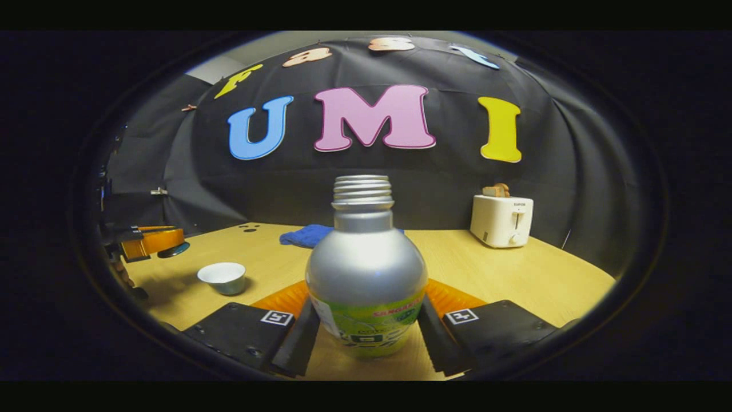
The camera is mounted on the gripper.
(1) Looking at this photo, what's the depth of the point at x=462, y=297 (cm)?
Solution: 9.2
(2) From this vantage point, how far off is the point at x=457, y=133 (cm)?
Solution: 41.4
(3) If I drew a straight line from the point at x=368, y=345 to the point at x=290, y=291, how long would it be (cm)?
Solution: 7.2
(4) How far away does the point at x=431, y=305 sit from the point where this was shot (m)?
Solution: 0.092
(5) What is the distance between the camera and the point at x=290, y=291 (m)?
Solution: 0.108
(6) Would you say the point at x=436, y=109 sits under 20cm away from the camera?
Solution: no
